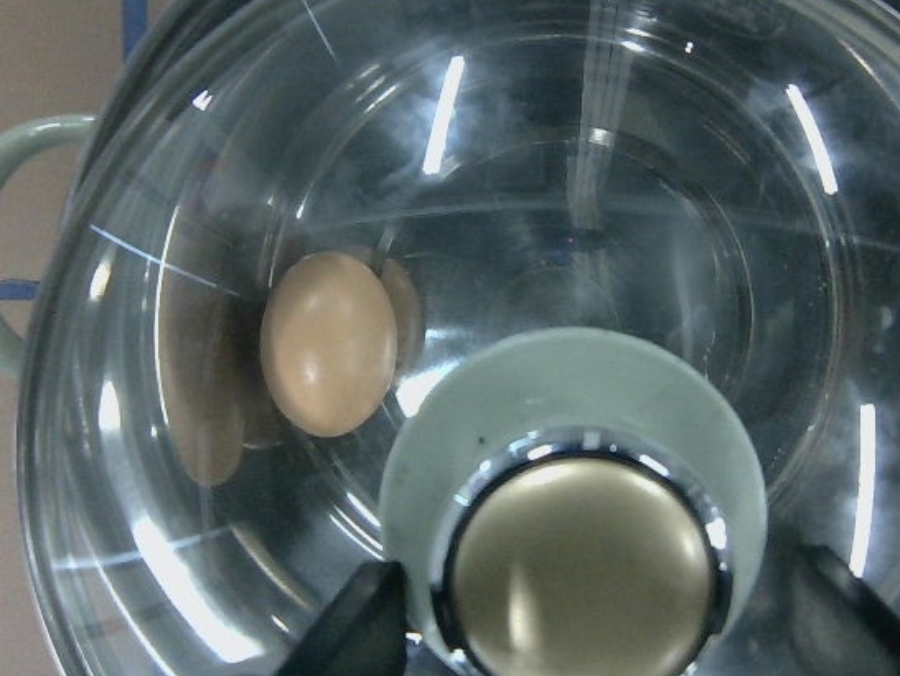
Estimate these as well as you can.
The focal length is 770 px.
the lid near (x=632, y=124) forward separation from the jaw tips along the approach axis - 4.2 inches.
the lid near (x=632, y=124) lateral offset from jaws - Right: 0.8 inches.
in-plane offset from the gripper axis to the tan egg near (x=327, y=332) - Left: 2.9 inches and up: 1.6 inches.
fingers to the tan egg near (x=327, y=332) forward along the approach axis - 2.9 inches.
